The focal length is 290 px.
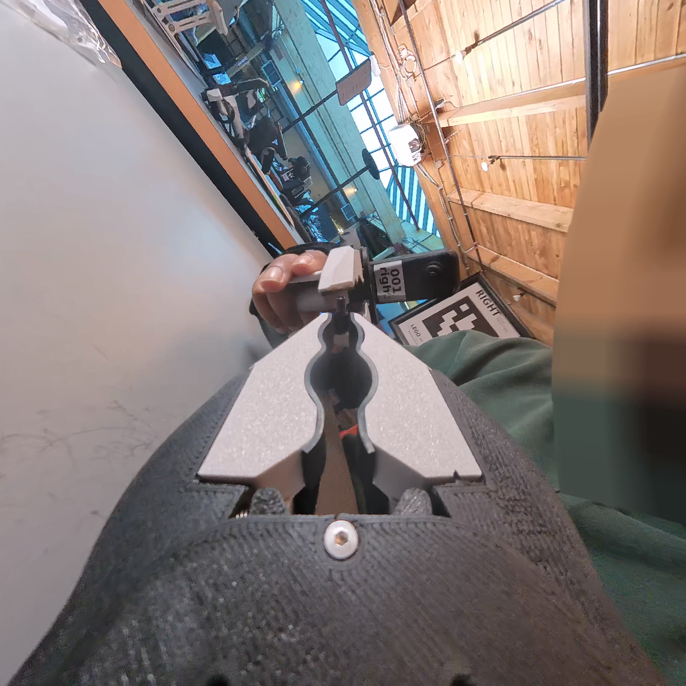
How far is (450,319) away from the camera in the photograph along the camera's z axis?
83.9 centimetres

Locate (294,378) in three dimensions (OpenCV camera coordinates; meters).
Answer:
(-0.015, 0.011, 0.092)

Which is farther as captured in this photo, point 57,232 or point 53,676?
point 57,232

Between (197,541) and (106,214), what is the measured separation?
0.25 metres

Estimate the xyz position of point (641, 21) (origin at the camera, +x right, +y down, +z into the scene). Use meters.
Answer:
(2.020, -2.173, 1.948)

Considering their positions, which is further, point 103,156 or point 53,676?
point 103,156

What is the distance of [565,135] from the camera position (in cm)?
292.5

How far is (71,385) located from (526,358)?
17.68 inches

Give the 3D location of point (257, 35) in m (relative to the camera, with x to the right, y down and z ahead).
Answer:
(-1.403, -5.025, 4.698)

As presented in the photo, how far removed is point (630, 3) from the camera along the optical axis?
1.94m

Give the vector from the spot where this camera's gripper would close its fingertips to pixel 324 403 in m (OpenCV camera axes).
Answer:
(-0.025, 0.097, 0.236)

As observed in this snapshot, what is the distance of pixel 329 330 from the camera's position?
0.409ft

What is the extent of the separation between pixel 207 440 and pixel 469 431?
67 millimetres

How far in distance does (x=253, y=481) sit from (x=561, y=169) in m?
4.45

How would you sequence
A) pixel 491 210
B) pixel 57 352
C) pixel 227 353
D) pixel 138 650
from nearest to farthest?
1. pixel 138 650
2. pixel 57 352
3. pixel 227 353
4. pixel 491 210

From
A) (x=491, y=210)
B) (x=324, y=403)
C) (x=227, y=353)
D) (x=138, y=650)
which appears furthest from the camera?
(x=491, y=210)

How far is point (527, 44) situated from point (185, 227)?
163.68 inches

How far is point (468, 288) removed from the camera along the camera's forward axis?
847 mm

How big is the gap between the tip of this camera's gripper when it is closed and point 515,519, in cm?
11.3

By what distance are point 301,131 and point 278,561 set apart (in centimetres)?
618.9

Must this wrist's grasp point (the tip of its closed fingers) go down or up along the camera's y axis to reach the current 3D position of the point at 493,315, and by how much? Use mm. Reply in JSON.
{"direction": "up", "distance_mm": 62}

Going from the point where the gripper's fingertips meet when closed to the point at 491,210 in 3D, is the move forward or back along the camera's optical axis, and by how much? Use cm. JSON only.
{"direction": "forward", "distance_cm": 412.5}

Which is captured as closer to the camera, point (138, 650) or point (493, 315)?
point (138, 650)

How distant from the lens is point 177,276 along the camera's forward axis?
246 millimetres

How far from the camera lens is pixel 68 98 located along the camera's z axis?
0.25 metres

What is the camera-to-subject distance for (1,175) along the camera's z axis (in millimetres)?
148

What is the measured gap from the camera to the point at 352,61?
4.75 m
